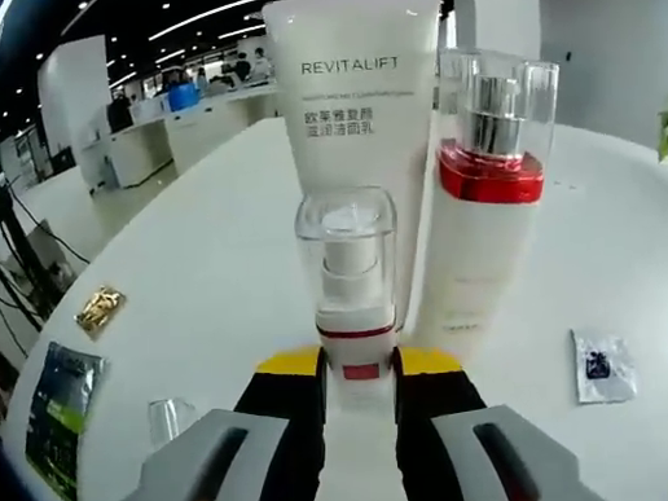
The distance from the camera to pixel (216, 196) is 38.3 centimeters.
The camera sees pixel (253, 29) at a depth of 375.5 centimeters.
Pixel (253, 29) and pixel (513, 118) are 575.6 centimeters apart.
